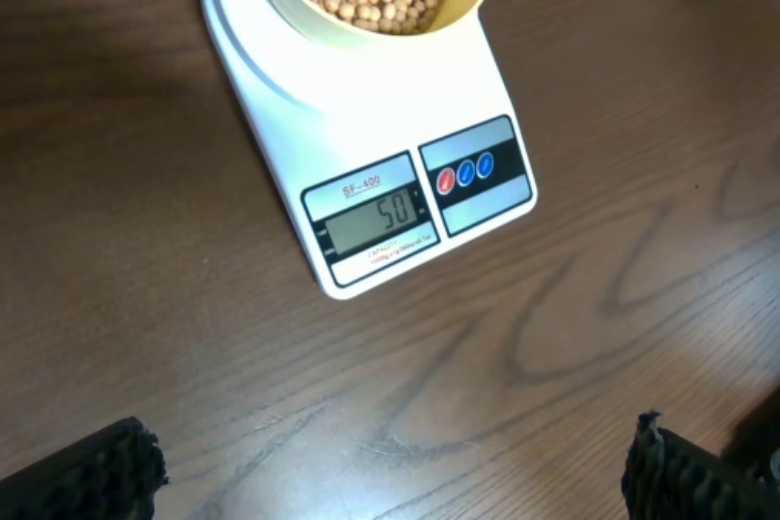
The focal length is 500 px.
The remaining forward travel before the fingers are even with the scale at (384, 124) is 20.9 centimetres.
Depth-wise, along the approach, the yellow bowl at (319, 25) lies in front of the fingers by 16.4 centimetres.
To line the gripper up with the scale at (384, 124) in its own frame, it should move 0.7 centimetres left and 2.8 centimetres up.
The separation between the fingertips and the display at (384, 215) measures 19.2 centimetres.
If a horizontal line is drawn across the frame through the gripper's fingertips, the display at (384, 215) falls above it.
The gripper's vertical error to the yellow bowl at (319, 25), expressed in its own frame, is 7.5 centimetres up.
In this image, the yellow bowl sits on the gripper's left.
